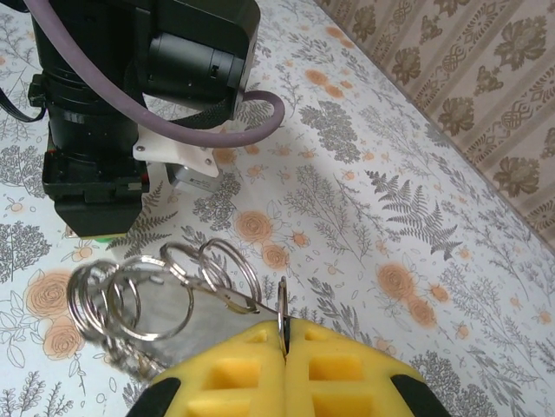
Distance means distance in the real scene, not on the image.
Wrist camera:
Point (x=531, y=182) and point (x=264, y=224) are 43.3 centimeters apart.
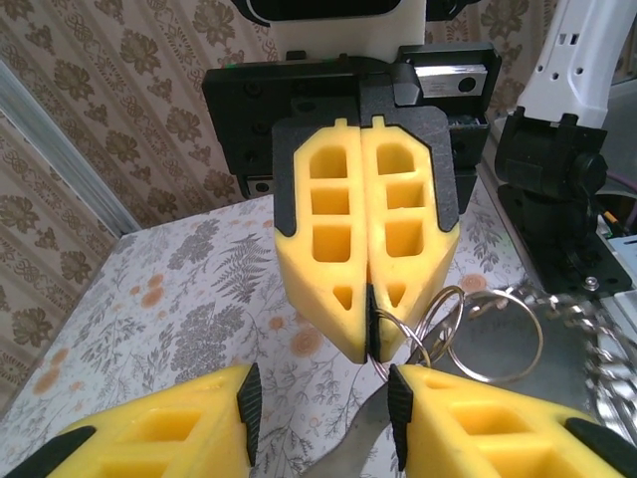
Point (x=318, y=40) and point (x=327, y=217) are 6.7 centimeters apart.
